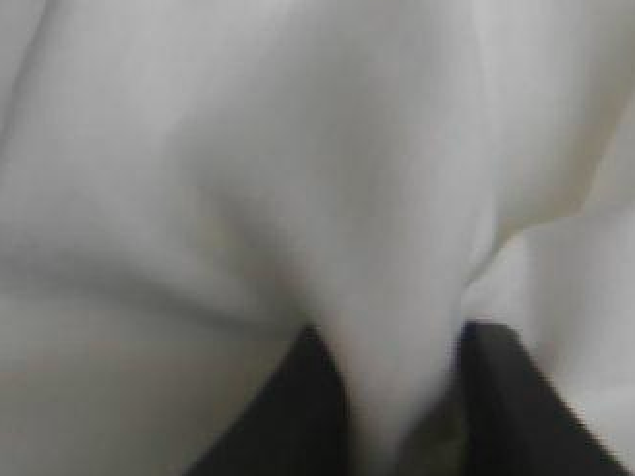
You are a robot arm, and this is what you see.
Depth estimate for the surface at (250, 89), please. Answer in cm. About 12.7 cm.
Give the depth of the surface at (101, 254) relative to the camera. Answer in cm. About 12.8 cm.
Quick one: depth of the surface at (167, 351) in cm? About 12.9 cm.
